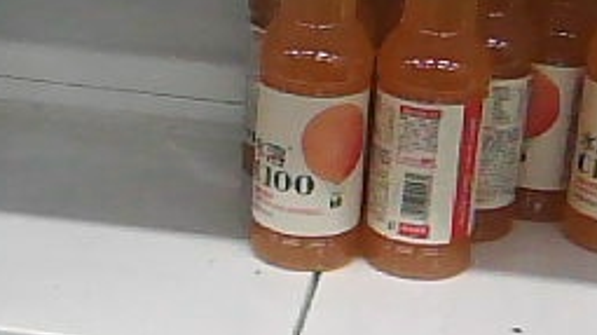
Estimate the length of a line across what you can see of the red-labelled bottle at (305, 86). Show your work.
Physical size ~ 5.8 cm
Opposite edges: (261, 83), (368, 91)
Apparent size = sqrt((368 - 261)**2 + (91 - 83)**2) = 107 px
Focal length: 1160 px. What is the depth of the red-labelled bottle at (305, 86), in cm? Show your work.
Distance from the camera = focal length * physical size / apparent size = 1160 * 5.8 / 107 = 62.9 cm
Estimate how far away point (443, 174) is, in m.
0.63
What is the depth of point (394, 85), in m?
0.62
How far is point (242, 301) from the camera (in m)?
0.62
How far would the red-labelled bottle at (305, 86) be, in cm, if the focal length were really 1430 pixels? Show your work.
Distance from the camera = focal length * physical size / apparent size = 1430 * 5.8 / 107 = 77.5 cm
